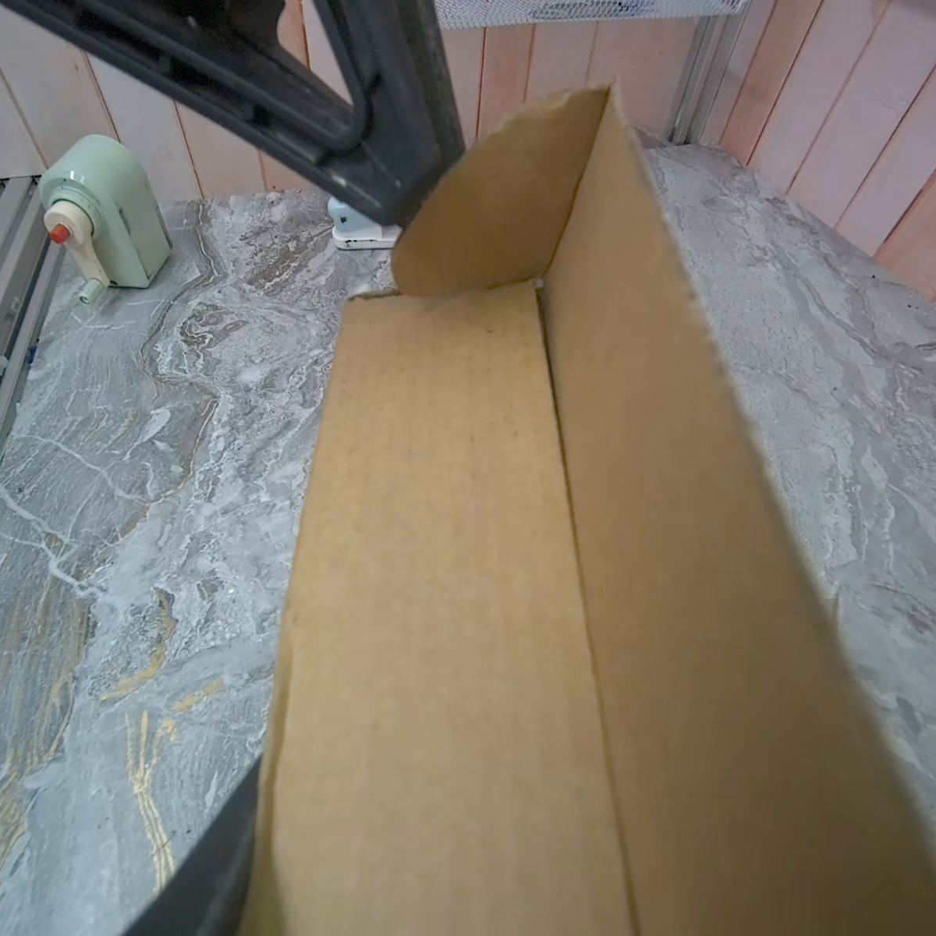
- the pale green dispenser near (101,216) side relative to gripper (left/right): left
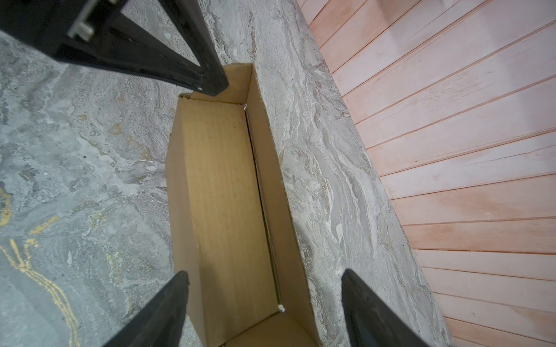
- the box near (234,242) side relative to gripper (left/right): left
